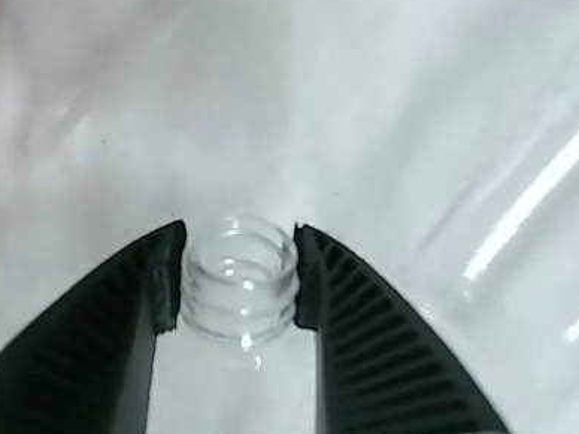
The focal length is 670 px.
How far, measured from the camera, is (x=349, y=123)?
0.470 feet

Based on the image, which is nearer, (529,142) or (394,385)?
(394,385)

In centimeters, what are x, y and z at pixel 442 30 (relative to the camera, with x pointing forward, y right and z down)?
(13.2, 3.0, -3.7)

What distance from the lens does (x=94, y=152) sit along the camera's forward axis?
0.15m

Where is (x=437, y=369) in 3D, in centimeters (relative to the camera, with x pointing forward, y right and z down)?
(10.1, 2.2, 2.2)

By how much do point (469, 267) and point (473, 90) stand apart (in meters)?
0.04

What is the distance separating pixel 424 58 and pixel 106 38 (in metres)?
0.07

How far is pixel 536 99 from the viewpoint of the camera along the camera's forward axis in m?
0.14

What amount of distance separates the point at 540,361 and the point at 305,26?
0.346ft

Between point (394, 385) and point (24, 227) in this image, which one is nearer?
point (394, 385)

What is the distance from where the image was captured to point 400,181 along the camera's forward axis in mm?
151

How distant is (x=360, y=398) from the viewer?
0.10 metres

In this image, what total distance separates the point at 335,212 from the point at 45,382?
0.263 ft

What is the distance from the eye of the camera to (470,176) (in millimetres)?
149

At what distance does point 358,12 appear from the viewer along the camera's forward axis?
0.13 meters

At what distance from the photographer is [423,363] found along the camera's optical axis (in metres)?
0.10

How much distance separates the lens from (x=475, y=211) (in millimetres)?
154

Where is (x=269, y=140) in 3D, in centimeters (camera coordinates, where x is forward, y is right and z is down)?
(14.6, -0.4, -1.7)

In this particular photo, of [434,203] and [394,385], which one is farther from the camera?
[434,203]

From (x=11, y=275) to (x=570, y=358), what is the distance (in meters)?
0.14

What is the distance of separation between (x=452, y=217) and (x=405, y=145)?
22 millimetres
